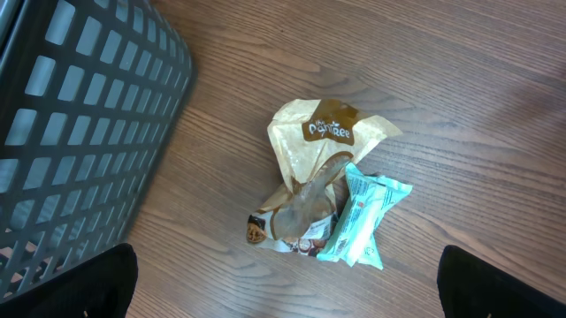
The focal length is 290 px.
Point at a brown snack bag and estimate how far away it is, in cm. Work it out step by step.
Pixel: (325, 135)
Edge pixels: (256, 244), (349, 106)
Span in pixels = √((349 − 256)² + (244 − 106)²) = 166 px
True span ≈ 19.1 cm
Depth = focal length × true span ÷ span in pixels = 290 × 19.1 ÷ 166 = 33.4 cm
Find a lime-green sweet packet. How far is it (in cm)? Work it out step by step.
Pixel: (376, 191)
Edge pixels: (347, 263), (379, 176)
Span in pixels = √((379 − 347)² + (263 − 176)²) = 93 px
True span ≈ 11.2 cm
Depth = focal length × true span ÷ span in pixels = 290 × 11.2 ÷ 93 = 34.9 cm
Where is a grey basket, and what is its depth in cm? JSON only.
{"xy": [99, 71], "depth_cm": 23.6}
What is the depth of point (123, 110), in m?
0.29
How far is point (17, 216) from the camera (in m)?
0.23
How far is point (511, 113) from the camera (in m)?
0.35
